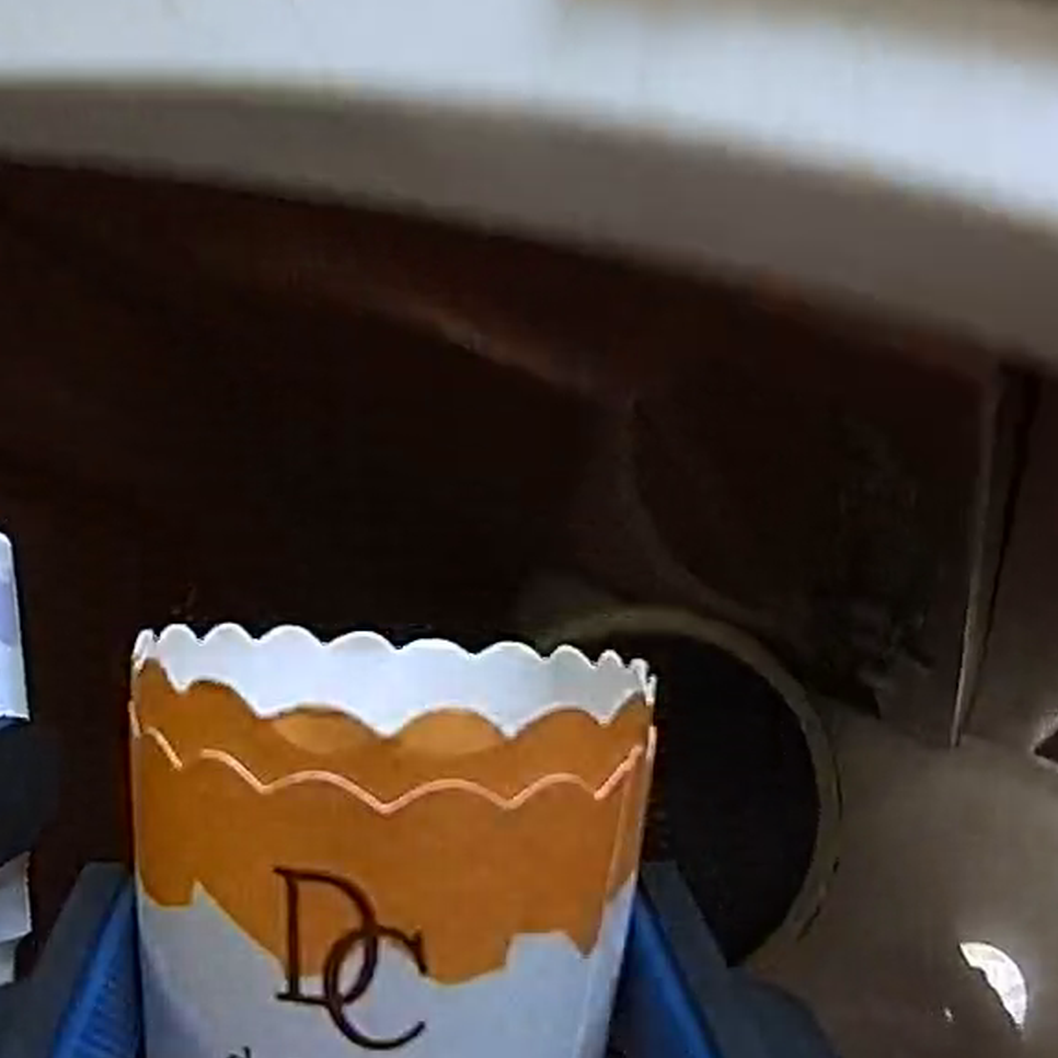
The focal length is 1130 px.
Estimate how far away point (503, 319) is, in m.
0.278
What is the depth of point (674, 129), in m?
0.133
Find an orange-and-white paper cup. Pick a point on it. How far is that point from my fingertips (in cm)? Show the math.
Where the fingertips would meet: at (386, 904), depth ≈ 12.9 cm
Orange-and-white paper cup: at (389, 852), depth ≈ 8.6 cm
Ahead = object depth − fingertip depth = 8.6 − 12.9 = -4.3 cm
Right of the fingertips ≈ 0.0 cm
Down from the fingertips ≈ -1.6 cm
Straight-line distance = √(ahead² + right² + down²) = √((-4.3)² + 0.0² + (-1.6)²) = 4.6 cm
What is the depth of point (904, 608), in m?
0.343
